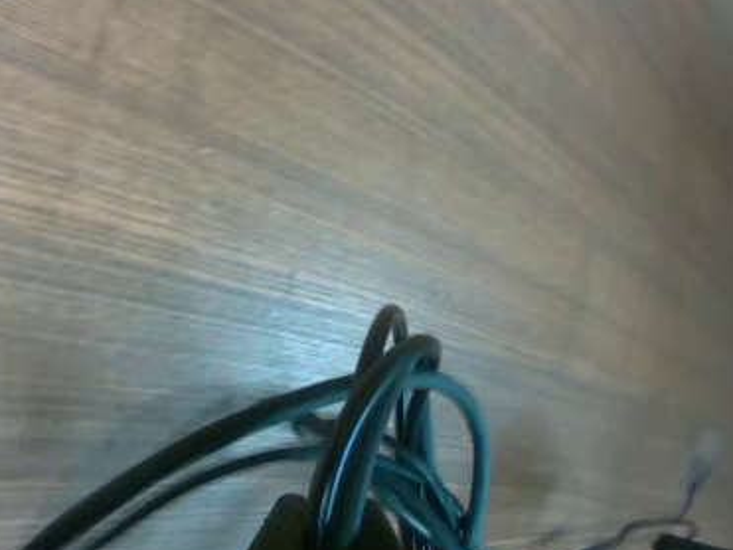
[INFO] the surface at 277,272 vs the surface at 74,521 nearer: The surface at 74,521.
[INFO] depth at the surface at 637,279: 55.5 cm.
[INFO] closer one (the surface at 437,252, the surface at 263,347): The surface at 263,347.
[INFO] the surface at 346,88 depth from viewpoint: 30.8 cm.
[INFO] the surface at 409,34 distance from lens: 34.0 cm.
